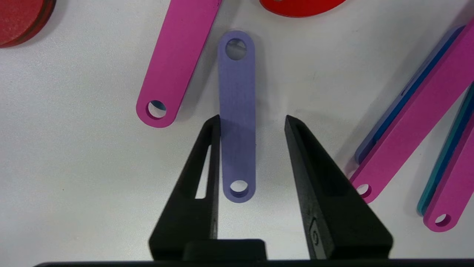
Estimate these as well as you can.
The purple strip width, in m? 0.018
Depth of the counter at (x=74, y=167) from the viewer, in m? 0.134
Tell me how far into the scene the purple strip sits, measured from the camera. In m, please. 0.119
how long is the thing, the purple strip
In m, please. 0.087
